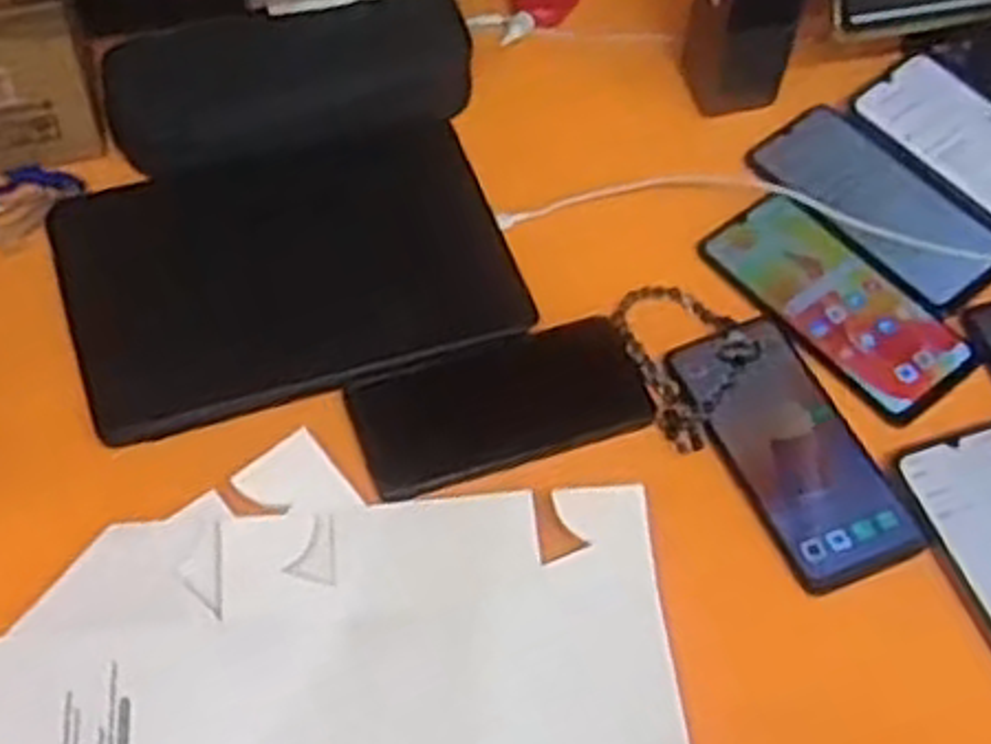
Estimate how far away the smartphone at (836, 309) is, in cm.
73.8
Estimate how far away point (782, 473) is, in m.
0.693
